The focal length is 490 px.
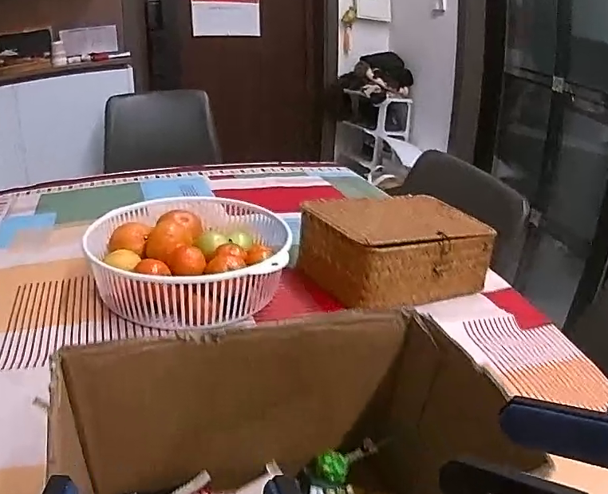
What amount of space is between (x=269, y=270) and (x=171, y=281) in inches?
4.16

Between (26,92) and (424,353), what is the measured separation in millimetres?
1807

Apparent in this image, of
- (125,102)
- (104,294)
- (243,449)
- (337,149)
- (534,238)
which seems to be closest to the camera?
(243,449)

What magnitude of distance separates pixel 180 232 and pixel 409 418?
38.8 centimetres

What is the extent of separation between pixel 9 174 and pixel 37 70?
17.18 inches

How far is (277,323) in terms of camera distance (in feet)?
0.94

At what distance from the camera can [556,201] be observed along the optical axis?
5.390 ft

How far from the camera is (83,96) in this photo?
5.547 ft

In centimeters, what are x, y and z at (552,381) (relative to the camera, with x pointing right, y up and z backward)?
(30.6, -13.6, -52.1)

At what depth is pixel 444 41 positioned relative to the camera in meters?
1.94

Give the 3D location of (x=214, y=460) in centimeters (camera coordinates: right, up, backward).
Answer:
(-5.8, -14.4, -30.7)

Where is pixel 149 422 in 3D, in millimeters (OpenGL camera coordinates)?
(-93, -107, -275)

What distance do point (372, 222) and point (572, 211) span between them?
1.30 meters

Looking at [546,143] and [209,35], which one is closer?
[546,143]

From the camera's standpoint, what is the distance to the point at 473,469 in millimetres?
131

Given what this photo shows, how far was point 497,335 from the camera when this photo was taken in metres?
0.60

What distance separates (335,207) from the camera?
0.66m

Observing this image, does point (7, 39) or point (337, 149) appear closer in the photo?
point (7, 39)

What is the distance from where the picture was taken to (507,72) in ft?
5.84

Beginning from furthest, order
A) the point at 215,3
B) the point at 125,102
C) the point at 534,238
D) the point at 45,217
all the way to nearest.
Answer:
1. the point at 215,3
2. the point at 534,238
3. the point at 125,102
4. the point at 45,217

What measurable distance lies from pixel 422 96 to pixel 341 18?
0.54 metres

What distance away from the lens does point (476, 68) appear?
6.052 ft
